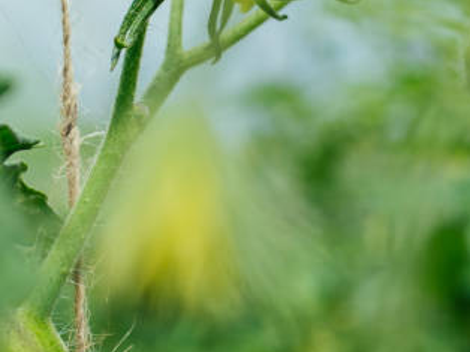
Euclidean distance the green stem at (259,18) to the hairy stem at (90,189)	3.3 cm
